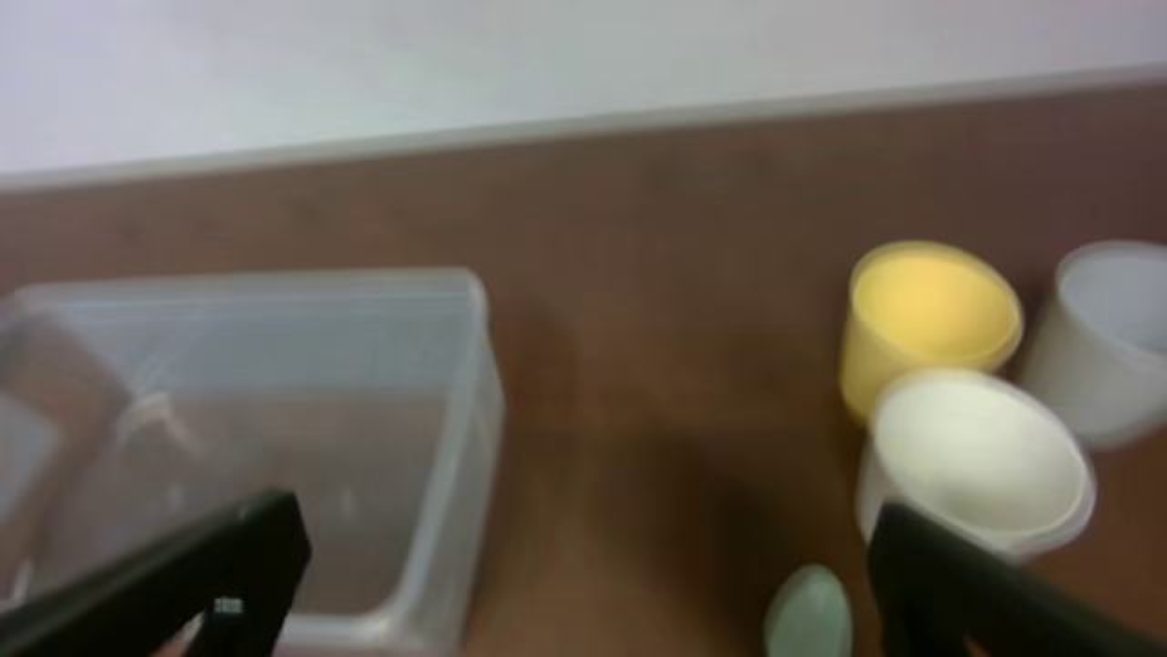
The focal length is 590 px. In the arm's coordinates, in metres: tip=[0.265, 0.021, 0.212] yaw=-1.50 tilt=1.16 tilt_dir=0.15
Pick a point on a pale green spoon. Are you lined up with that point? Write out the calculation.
Pale green spoon: at (808, 617)
Going straight down, the gripper lands: below the picture
Offset right in the picture ≈ 0.071 m
Offset up in the picture ≈ 0.046 m
Picture right, in the arm's axes = (cos(yaw), sin(yaw)) = (cos(-1.50), sin(-1.50)) = (0.071, -0.997)
Picture up, in the arm's axes = (-sin(yaw), cos(yaw)) = (0.997, 0.071)
Move = offset right * picture right + offset up * picture up = 0.071 * (0.071, -0.997) + 0.046 * (0.997, 0.071) = (0.051, -0.068) m
New position = tip + move = (0.265, 0.021) + (0.051, -0.068) = (0.316, -0.047) m
Distance to move = sqrt(0.051^2 + (-0.068)^2) = 0.085 m
Lined up (within 0.02 m)? 0.085 >= 0.02, so no
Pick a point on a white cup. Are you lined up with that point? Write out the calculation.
White cup: at (978, 464)
Going straight down, the gripper lands: below the picture
Offset right in the picture ≈ 0.153 m
Offset up in the picture ≈ 0.095 m
Picture right, in the arm's axes = (cos(yaw), sin(yaw)) = (cos(-1.50), sin(-1.50)) = (0.071, -0.997)
Picture up, in the arm's axes = (-sin(yaw), cos(yaw)) = (0.997, 0.071)
Move = offset right * picture right + offset up * picture up = 0.153 * (0.071, -0.997) + 0.095 * (0.997, 0.071) = (0.106, -0.146) m
New position = tip + move = (0.265, 0.021) + (0.106, -0.146) = (0.371, -0.125) m
Distance to move = sqrt(0.106^2 + (-0.146)^2) = 0.180 m
Lined up (within 0.02 m)? 0.180 >= 0.02, so no
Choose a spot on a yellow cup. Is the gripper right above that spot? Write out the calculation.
Yellow cup: at (930, 320)
Going straight down, the gripper lands: below the picture
Offset right in the picture ≈ 0.160 m
Offset up in the picture ≈ 0.176 m
Picture right, in the arm's axes = (cos(yaw), sin(yaw)) = (cos(-1.50), sin(-1.50)) = (0.071, -0.997)
Picture up, in the arm's axes = (-sin(yaw), cos(yaw)) = (0.997, 0.071)
Move = offset right * picture right + offset up * picture up = 0.160 * (0.071, -0.997) + 0.176 * (0.997, 0.071) = (0.187, -0.147) m
New position = tip + move = (0.265, 0.021) + (0.187, -0.147) = (0.452, -0.126) m
Distance to move = sqrt(0.187^2 + (-0.147)^2) = 0.238 m
Lined up (within 0.02 m)? 0.238 >= 0.02, so no
